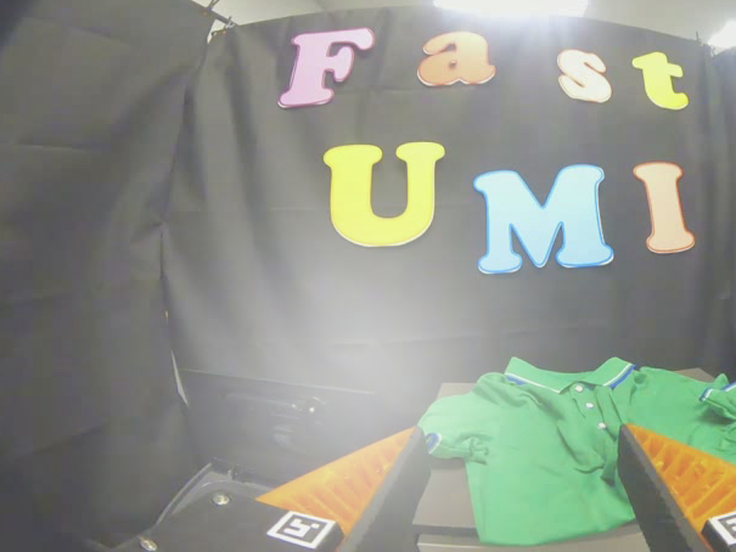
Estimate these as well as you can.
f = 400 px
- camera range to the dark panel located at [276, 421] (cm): 57.6
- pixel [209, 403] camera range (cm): 61.5
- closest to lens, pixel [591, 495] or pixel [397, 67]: pixel [591, 495]
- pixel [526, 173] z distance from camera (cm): 98.1
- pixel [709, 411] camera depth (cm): 26.9
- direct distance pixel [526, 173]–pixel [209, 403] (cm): 97.1
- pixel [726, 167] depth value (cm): 79.3
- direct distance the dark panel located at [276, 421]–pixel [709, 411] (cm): 58.0
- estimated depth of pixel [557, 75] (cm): 96.1
